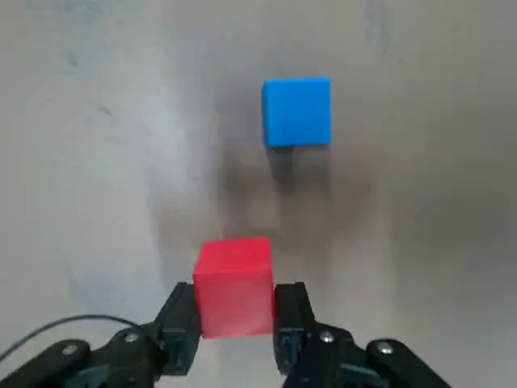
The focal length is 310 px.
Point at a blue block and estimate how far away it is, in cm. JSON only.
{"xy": [296, 119], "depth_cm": 16.6}
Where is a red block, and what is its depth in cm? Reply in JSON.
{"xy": [232, 276], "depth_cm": 12.9}
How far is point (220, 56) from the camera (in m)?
0.19
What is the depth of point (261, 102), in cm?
19.7
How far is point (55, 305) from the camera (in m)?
0.21
